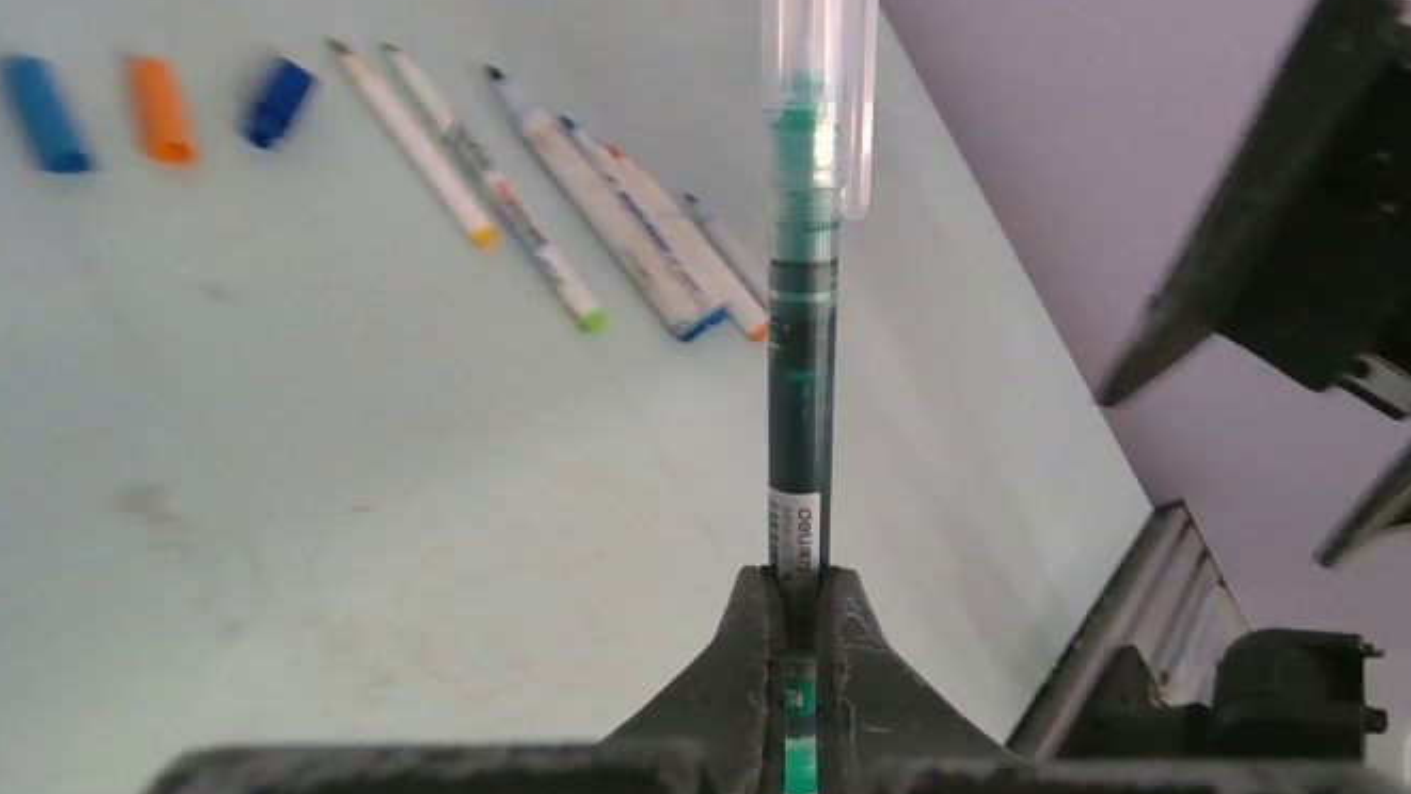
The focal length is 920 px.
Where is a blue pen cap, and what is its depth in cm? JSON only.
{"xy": [30, 84], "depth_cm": 25.2}
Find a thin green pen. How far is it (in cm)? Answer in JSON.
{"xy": [797, 73], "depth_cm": 11.0}
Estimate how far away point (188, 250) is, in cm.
27.3
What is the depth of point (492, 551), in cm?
31.0
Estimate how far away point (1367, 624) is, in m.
0.718
